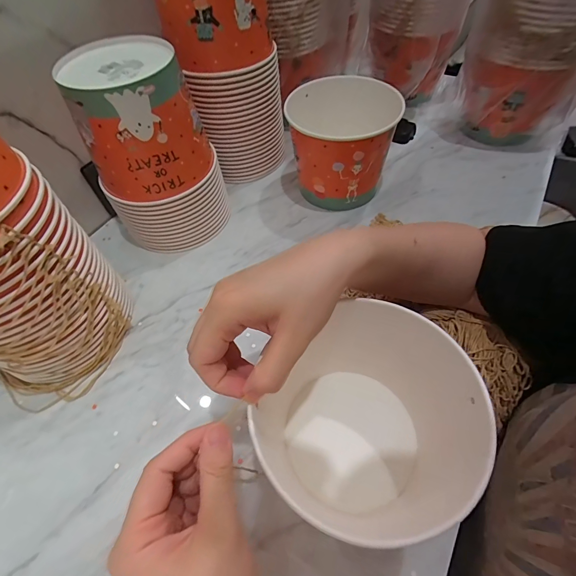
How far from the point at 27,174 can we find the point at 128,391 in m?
0.243

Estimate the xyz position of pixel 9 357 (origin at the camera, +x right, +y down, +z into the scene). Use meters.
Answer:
(-0.277, 0.069, 0.333)

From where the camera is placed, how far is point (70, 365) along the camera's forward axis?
15.04 inches

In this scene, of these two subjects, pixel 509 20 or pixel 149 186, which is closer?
pixel 149 186

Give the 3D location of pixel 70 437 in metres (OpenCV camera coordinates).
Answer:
(-0.235, 0.161, 0.361)

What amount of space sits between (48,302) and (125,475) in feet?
0.614

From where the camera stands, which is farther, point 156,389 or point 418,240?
point 156,389

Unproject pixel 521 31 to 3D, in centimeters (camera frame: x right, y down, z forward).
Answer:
(32.3, -35.5, 46.4)

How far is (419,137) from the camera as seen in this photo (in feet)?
2.077

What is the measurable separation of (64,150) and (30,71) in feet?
0.314

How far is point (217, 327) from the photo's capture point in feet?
0.694

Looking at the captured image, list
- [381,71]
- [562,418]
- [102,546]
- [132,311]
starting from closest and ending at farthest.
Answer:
[562,418] < [102,546] < [132,311] < [381,71]

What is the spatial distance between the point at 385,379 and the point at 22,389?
41.9 centimetres

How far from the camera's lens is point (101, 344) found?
39.7 cm

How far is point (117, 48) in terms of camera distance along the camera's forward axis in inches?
15.50

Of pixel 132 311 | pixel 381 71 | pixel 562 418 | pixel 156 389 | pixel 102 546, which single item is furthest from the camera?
pixel 381 71

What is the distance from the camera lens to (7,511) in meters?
0.325

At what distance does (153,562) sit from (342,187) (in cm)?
45.1

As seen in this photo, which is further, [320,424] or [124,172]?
[124,172]

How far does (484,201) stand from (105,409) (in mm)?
599

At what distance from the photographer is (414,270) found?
0.299 metres

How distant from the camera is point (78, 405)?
381mm

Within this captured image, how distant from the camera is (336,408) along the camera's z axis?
13.84 inches
